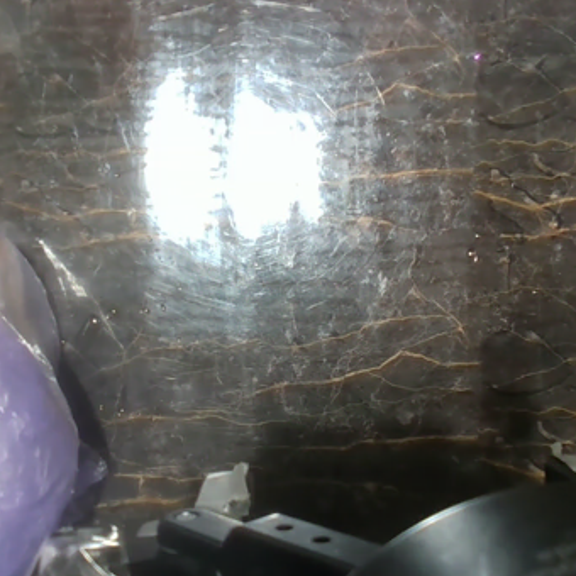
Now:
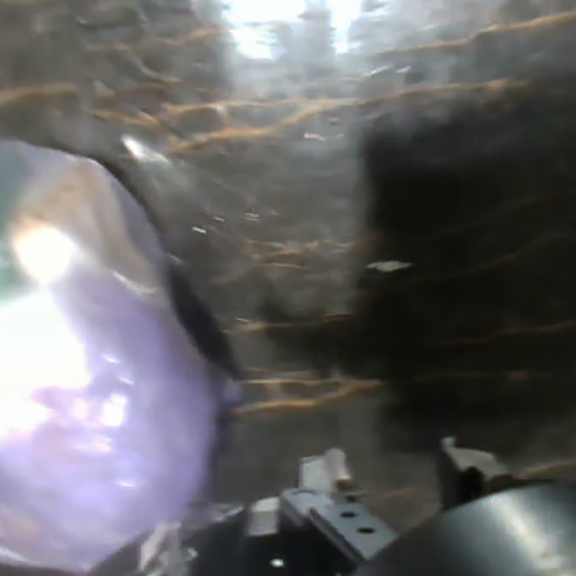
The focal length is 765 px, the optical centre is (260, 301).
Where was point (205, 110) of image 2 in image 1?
[117, 214]
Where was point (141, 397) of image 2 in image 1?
[9, 426]
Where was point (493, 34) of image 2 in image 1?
[360, 182]
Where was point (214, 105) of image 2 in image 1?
[125, 211]
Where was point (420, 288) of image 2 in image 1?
[289, 394]
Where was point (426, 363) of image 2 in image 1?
[290, 469]
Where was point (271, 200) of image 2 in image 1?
[163, 299]
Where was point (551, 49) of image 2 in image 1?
[405, 200]
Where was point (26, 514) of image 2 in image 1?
out of view
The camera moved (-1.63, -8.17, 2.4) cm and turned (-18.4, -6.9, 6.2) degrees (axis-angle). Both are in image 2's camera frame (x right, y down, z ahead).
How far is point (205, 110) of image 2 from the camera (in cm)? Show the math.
Match in image 1: (117, 214)
Lens distortion: small
Without the rotation = (117, 214) rotated by (18.4, 6.9, -6.2) degrees = (180, -37)
Shift in y = -37 - 110 = -147 px
Pixels from centre = -37 - 301 = -338 px
Depth = (focal length · move down - pixels from centre · move ahead) / shift = (765 · (-8.17) - (-338) · 2.4) / (-147) = (-6250.05 - (-811.2)) / (-147) = -5438.85 / (-147) = 37.0 cm
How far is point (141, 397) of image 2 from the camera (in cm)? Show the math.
Match in image 1: (9, 426)
Lens distortion: small
Without the rotation = (9, 426) rotated by (18.4, 6.9, -6.2) degrees = (110, 199)
Shift in y = 199 - 397 = -198 px
Pixels from centre = 199 - 301 = -102 px
Depth = (focal length · move down - pixels from centre · move ahead) / shift = (765 · (-8.17) - (-102) · 2.4) / (-198) = (-6250.05 - (-244.8)) / (-198) = -6005.25 / (-198) = 30.3 cm
